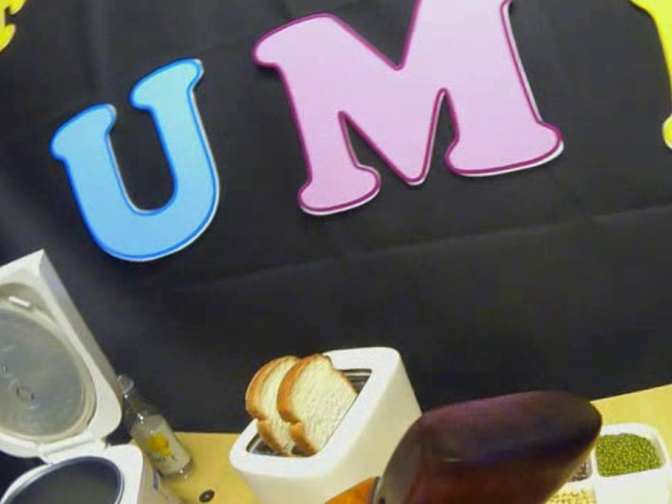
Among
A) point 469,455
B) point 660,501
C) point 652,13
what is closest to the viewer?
point 469,455

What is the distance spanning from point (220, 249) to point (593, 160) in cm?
54.0

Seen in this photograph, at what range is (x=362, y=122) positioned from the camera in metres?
0.571

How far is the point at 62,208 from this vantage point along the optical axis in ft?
2.275

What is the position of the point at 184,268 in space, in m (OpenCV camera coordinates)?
(-0.238, 0.027, 0.680)

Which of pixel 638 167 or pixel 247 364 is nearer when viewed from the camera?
pixel 638 167

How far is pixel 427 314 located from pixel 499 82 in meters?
0.370

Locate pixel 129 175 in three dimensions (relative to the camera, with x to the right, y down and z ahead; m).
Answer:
(-0.328, -0.137, 0.651)

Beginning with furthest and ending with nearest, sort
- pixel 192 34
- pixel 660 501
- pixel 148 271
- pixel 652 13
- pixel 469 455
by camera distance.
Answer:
pixel 148 271 > pixel 192 34 > pixel 652 13 > pixel 660 501 > pixel 469 455

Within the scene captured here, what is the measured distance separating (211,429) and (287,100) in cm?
64.0

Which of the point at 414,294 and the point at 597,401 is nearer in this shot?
the point at 597,401

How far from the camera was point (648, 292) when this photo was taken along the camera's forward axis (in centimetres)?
52.8

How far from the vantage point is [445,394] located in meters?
0.643

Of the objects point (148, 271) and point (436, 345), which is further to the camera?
point (148, 271)

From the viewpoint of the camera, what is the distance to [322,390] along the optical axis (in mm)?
393

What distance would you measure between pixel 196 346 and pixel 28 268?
374mm

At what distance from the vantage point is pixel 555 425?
0.061 meters

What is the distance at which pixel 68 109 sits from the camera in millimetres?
643

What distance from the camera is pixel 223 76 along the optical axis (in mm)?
594

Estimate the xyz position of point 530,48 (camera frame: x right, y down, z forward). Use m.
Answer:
(0.236, -0.304, 0.490)

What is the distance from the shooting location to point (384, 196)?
590 millimetres

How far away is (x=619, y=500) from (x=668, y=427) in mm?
137

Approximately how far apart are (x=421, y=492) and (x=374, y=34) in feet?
1.974
